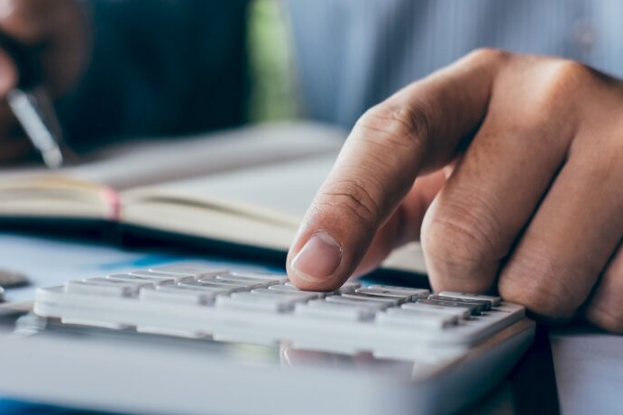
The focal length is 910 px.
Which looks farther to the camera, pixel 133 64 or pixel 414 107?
pixel 133 64

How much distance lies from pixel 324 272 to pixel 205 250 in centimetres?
25

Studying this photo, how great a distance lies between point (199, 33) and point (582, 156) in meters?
1.04

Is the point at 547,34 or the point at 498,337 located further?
the point at 547,34

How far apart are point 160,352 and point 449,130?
0.22 m

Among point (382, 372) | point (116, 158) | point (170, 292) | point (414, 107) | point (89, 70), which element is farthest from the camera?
point (89, 70)

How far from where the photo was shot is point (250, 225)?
0.54 meters

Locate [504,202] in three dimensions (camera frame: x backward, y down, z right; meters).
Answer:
(-0.40, 0.00, 0.09)

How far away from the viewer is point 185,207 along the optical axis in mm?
574

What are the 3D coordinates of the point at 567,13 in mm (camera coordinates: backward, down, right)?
(-1023, -219, 289)

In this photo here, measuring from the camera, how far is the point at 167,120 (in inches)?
54.0

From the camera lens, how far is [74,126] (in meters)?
1.21

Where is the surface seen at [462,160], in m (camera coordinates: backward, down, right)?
(-0.42, -0.02, 0.07)

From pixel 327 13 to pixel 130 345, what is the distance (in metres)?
1.08

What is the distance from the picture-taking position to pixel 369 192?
375 mm

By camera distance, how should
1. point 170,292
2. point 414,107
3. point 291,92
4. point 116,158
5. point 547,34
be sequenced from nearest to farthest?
point 170,292 < point 414,107 < point 116,158 < point 547,34 < point 291,92

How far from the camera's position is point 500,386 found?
12.6 inches

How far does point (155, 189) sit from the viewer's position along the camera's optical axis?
59 cm

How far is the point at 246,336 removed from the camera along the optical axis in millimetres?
288

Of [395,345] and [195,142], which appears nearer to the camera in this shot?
[395,345]

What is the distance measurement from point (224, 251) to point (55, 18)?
0.50 metres

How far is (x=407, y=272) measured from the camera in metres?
0.50

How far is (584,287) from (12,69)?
1.98 ft
